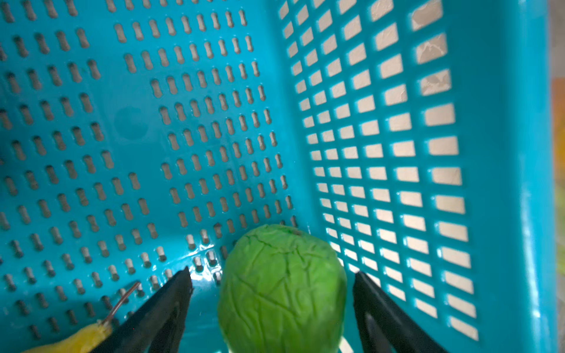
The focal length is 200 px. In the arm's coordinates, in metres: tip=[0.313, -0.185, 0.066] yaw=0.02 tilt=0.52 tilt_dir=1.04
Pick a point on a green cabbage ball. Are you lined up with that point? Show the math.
Green cabbage ball: pixel (281, 290)
Where the gripper would land: (269, 284)
Offset right in the picture: about 0.002 m
Offset up in the picture: about 0.003 m
Picture right, in the arm's axes = (cos(yaw), sin(yaw)) = (cos(0.02), sin(0.02)) = (1.000, 0.020)
Picture up, in the arm's axes = (-sin(yaw), cos(yaw)) = (-0.020, 1.000)
Move = offset right * picture right + offset up * picture up = 0.002 * (1.000, 0.020) + 0.003 * (-0.020, 1.000) = (0.002, 0.003) m
Goal = tip + move = (0.313, -0.185) + (0.002, 0.003) = (0.315, -0.182) m
Distance to move = sqrt(0.002^2 + 0.003^2) = 0.004 m
Lined up (within 0.02 m)? 0.004 < 0.02, so yes
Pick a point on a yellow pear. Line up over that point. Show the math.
Yellow pear: pixel (80, 336)
Where the gripper would land: (269, 284)
Offset right in the picture: about -0.093 m
Offset up in the picture: about -0.031 m
Picture right, in the arm's axes = (cos(yaw), sin(yaw)) = (cos(0.02), sin(0.02)) = (1.000, 0.020)
Picture up, in the arm's axes = (-sin(yaw), cos(yaw)) = (-0.020, 1.000)
Move = offset right * picture right + offset up * picture up = -0.093 * (1.000, 0.020) + (-0.031) * (-0.020, 1.000) = (-0.092, -0.033) m
Goal = tip + move = (0.313, -0.185) + (-0.092, -0.033) = (0.221, -0.218) m
Distance to move = sqrt((-0.092)^2 + (-0.033)^2) = 0.098 m
Lined up already (within 0.02 m)? 0.098 >= 0.02, so no
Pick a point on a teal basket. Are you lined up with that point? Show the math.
Teal basket: pixel (495, 153)
Where the gripper would land: (269, 284)
Offset right in the picture: about 0.059 m
Offset up in the picture: about 0.056 m
Picture right, in the arm's axes = (cos(yaw), sin(yaw)) = (cos(0.02), sin(0.02)) = (1.000, 0.020)
Picture up, in the arm's axes = (-sin(yaw), cos(yaw)) = (-0.020, 1.000)
Move = offset right * picture right + offset up * picture up = 0.059 * (1.000, 0.020) + 0.056 * (-0.020, 1.000) = (0.058, 0.057) m
Goal = tip + move = (0.313, -0.185) + (0.058, 0.057) = (0.371, -0.128) m
Distance to move = sqrt(0.058^2 + 0.057^2) = 0.081 m
Lined up (within 0.02 m)? 0.081 >= 0.02, so no
